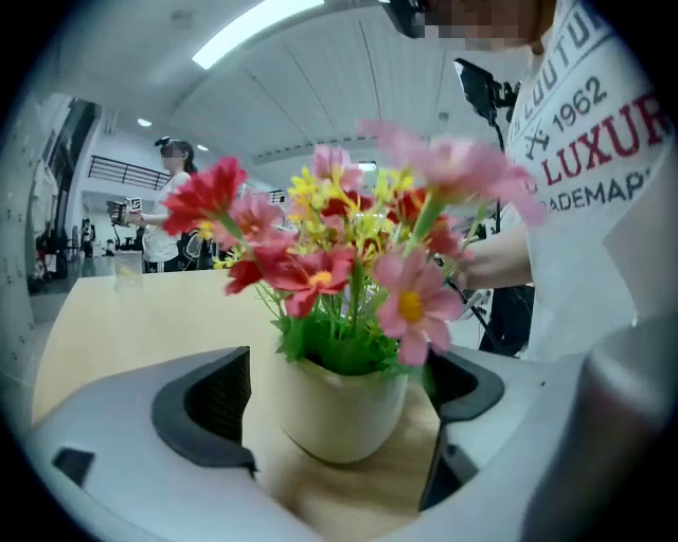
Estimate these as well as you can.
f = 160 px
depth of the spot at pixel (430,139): 187 centimeters
